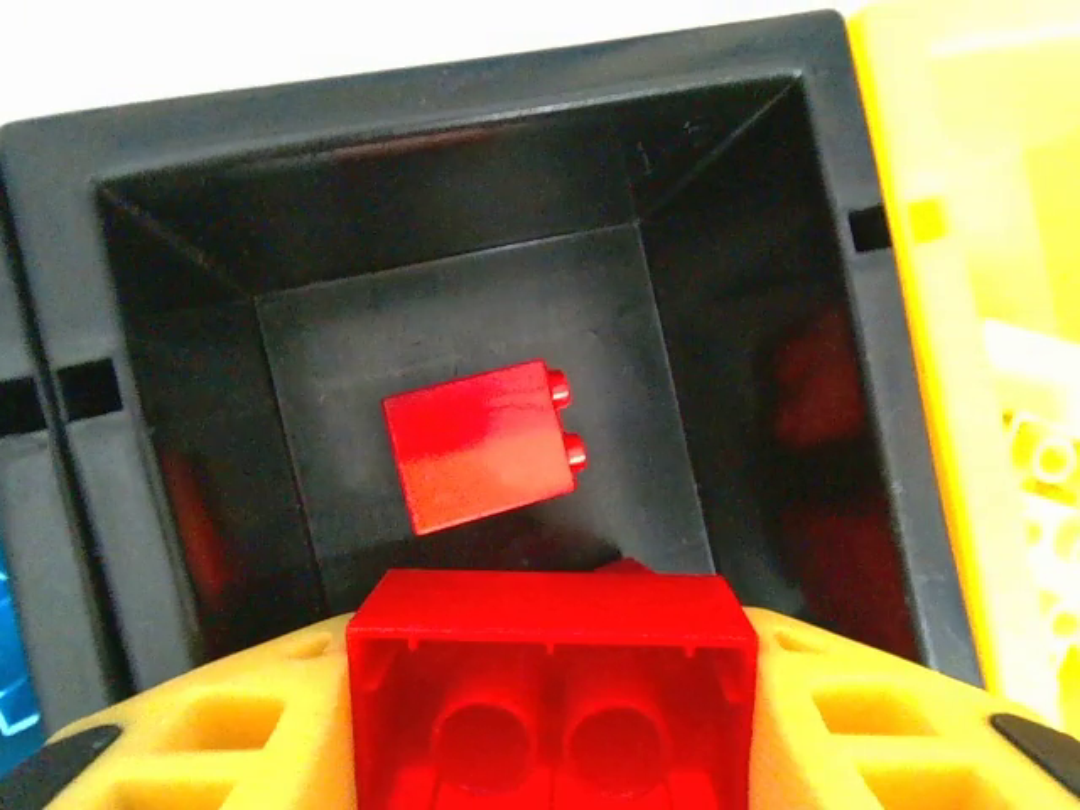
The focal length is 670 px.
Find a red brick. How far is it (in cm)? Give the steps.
Location: (554, 667)
Endpoints: (350, 687), (755, 687)
Size in the image = 755 − 350 = 405 px
True size ≈ 4.3 cm
Distance = focal length × true size ÷ size in the image = 670 × 4.3 ÷ 405 = 7.1 cm
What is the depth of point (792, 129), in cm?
10.8
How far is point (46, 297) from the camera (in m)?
0.08
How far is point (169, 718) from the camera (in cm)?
6.5
